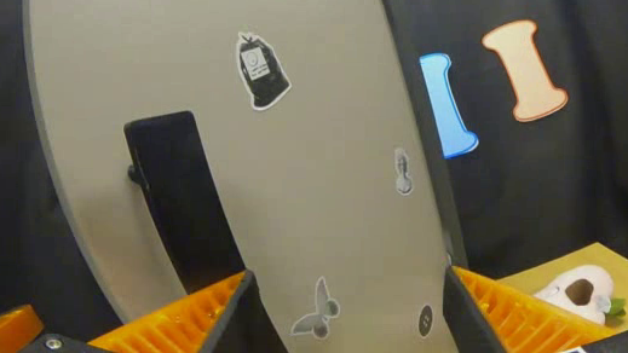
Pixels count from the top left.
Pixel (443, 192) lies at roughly 16 inches from the camera.
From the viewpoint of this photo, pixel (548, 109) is 33 inches away.
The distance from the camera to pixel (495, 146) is 34 inches.
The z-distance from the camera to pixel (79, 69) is 5 inches.
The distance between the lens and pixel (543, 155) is 33 inches.
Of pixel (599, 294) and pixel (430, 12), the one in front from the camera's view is pixel (599, 294).
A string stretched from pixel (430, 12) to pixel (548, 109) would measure 17 inches.
